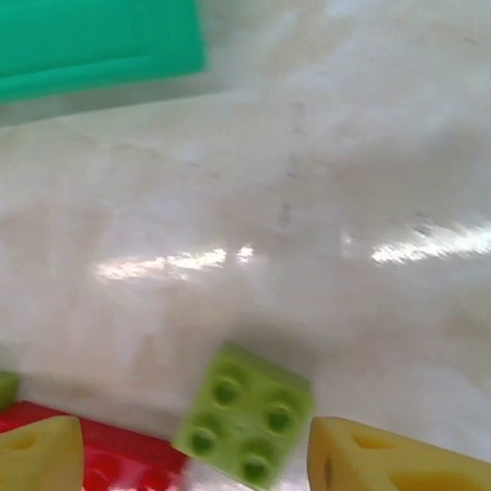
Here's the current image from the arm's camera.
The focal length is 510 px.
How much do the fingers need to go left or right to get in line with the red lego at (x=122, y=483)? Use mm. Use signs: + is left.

22

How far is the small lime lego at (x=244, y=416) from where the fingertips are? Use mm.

52

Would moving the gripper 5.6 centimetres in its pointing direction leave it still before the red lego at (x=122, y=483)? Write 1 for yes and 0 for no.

0

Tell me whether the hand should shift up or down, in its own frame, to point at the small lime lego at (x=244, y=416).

down

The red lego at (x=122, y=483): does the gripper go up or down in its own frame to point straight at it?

down

